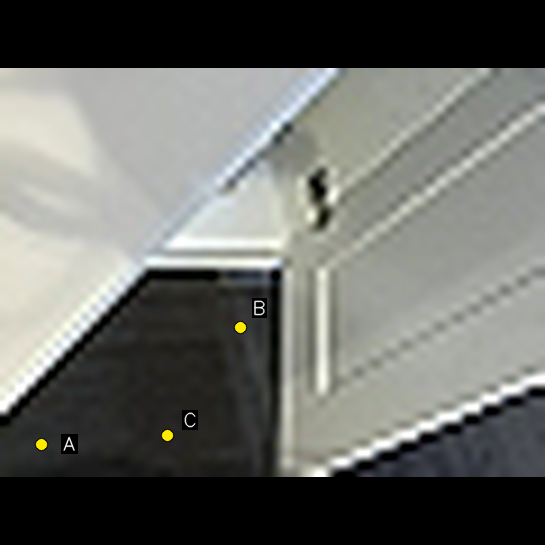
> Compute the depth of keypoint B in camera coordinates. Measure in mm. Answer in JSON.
{"estimate_mm": 1264}
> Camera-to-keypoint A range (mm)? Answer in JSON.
{"estimate_mm": 1038}
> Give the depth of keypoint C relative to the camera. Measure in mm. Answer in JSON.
{"estimate_mm": 1125}
